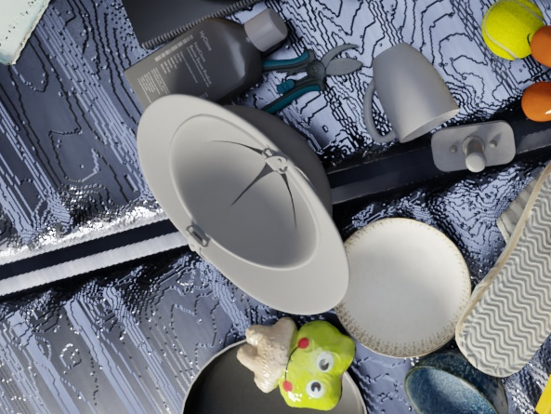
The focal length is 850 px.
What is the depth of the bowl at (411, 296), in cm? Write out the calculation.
Edges: (403, 217), (403, 358)
Real size ≈ 14.9 cm
Size in pixels = 358 − 217 = 141 px
Distance = focal length × real size / size in pixels = 850 × 14.9 / 141 = 89.8 cm
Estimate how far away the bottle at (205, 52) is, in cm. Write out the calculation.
Edges: (139, 103), (284, 22)
Real size ≈ 17.6 cm
Size in pixels = √((284 − 139)² + (103 − 22)²) = 166 px
Distance = focal length × real size / size in pixels = 850 × 17.6 / 166 = 90.1 cm
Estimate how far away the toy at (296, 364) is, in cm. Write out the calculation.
Edges: (237, 356), (354, 356)
Real size ≈ 12.1 cm
Size in pixels = 354 − 237 = 117 px
Distance = focal length × real size / size in pixels = 850 × 12.1 / 117 = 87.9 cm
